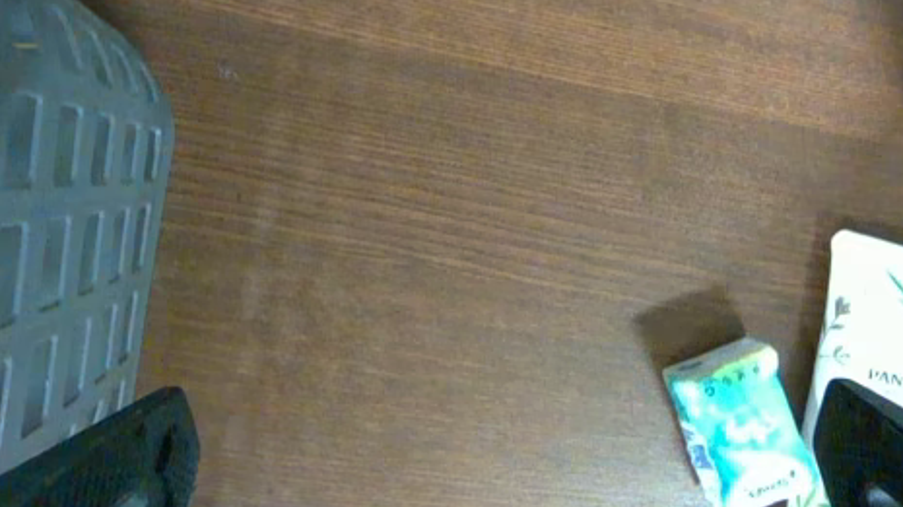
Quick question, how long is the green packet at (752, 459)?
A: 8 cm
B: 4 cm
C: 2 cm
A
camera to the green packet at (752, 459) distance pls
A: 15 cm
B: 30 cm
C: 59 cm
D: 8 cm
B
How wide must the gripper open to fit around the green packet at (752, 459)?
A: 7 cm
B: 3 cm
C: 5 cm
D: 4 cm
C
